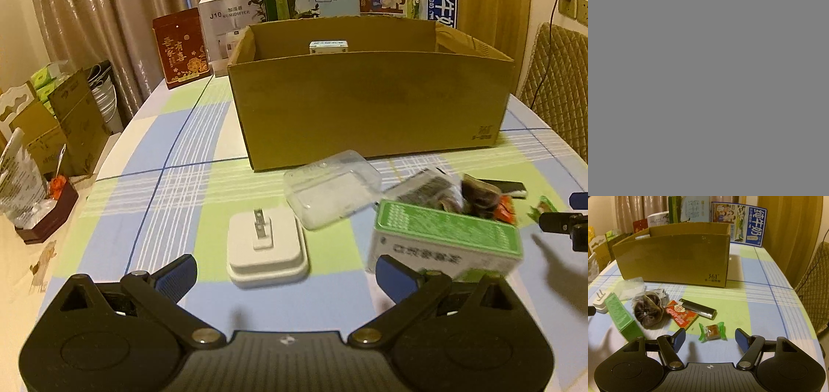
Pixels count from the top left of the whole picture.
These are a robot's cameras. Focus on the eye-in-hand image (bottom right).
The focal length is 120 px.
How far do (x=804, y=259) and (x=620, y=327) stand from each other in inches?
40.96

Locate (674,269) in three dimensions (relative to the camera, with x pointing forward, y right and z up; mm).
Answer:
(273, -82, 61)

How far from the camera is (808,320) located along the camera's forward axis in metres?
0.203

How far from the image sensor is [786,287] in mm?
300

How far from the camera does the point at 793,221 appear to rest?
19.38 inches

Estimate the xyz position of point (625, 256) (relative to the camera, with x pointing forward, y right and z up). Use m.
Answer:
(0.261, -0.235, 0.111)

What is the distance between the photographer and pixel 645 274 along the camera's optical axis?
29.7 cm

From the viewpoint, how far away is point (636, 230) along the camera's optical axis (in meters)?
0.530

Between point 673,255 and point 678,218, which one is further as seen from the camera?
point 678,218

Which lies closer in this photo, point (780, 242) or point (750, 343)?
point (750, 343)

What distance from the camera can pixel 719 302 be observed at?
9.91 inches

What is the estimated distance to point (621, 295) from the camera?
0.264m

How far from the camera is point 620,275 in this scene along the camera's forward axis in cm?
35.7

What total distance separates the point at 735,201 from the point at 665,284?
1.376m

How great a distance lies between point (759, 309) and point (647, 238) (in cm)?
30.0

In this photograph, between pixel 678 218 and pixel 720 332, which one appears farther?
pixel 678 218

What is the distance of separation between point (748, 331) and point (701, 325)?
3.36 inches
